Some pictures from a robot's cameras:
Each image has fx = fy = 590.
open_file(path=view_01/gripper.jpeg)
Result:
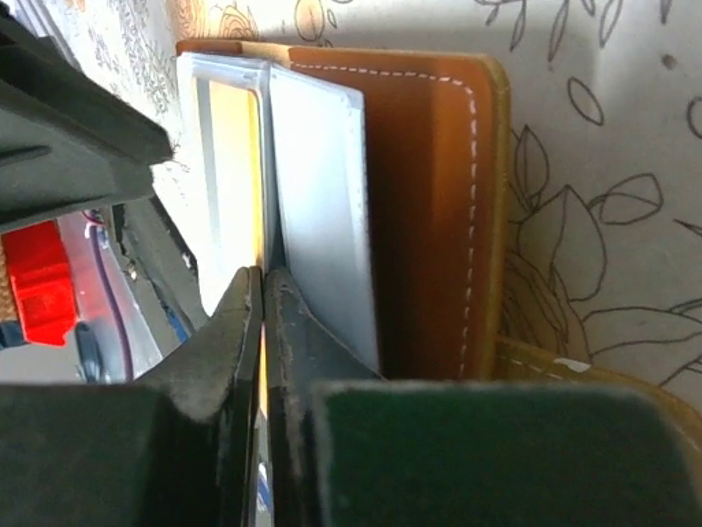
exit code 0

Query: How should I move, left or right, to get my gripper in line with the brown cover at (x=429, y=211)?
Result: Right.
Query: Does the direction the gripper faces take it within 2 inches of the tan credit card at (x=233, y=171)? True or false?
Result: True.
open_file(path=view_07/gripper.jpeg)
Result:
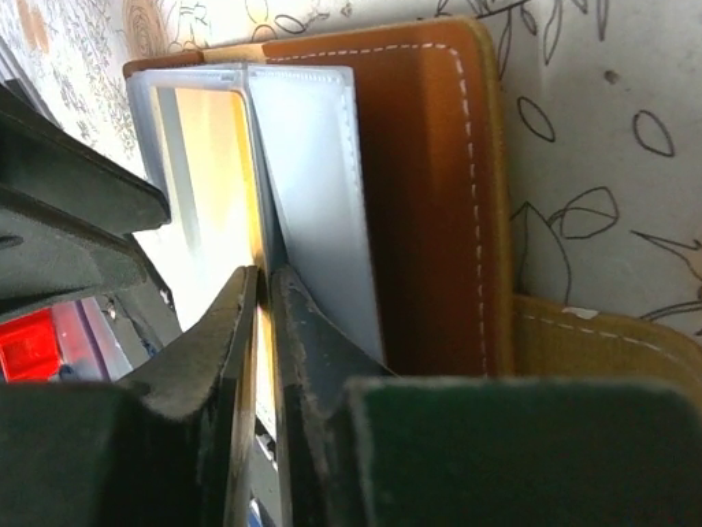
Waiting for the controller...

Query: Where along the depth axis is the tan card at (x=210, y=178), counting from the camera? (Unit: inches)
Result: ~6.2 inches.
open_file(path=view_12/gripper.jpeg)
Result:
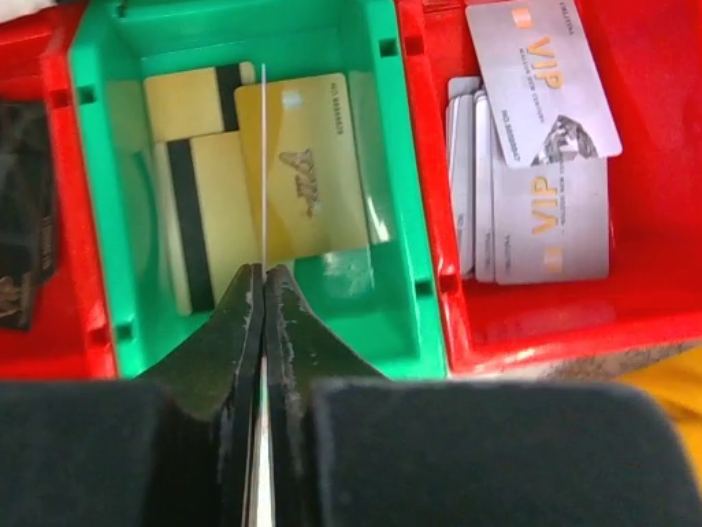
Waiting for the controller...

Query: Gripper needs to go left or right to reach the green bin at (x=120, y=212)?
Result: Left.
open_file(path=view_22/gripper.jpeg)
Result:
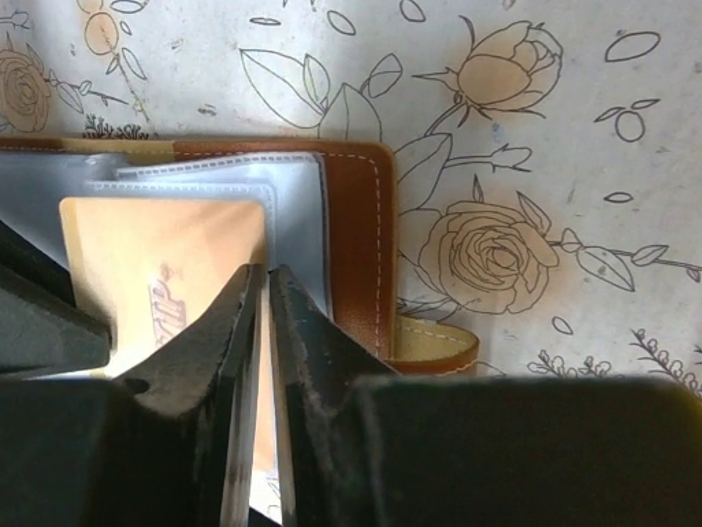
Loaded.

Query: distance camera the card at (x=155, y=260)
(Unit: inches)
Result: ~6.4 inches.
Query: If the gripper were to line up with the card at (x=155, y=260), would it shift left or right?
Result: Left.
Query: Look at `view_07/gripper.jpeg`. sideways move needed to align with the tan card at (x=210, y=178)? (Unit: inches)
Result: Left by 0.6 inches.
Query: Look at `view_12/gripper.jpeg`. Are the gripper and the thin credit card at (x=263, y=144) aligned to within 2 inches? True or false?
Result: False.
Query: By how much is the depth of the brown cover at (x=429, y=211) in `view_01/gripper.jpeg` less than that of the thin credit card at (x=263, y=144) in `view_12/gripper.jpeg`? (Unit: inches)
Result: 7.5 inches.
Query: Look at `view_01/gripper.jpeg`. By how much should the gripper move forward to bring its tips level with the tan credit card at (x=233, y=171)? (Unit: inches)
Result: ~0.8 inches.
